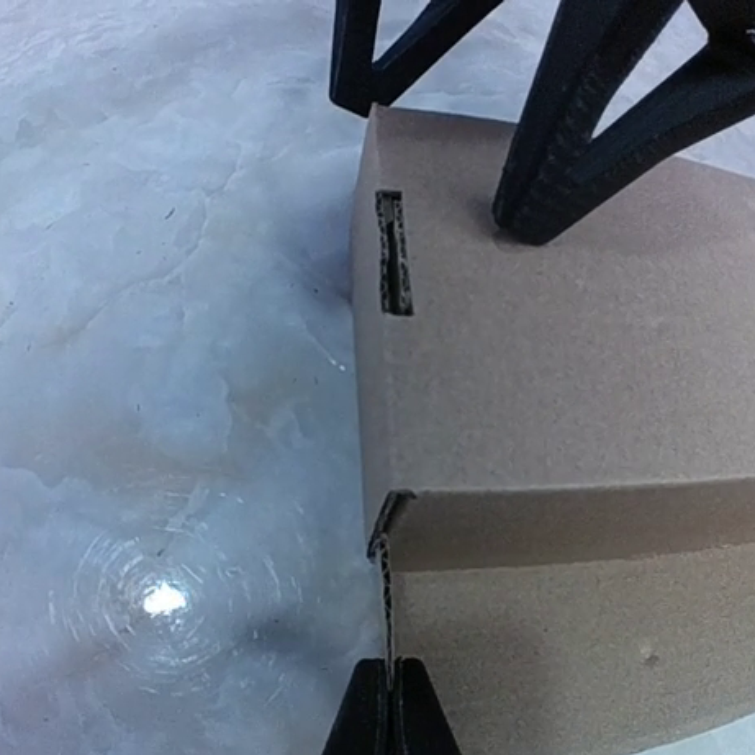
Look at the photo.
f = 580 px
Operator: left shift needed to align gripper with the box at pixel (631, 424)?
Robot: No
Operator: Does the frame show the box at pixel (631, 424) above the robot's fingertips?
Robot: Yes
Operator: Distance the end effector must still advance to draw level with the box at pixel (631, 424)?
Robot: Roughly 19 millimetres
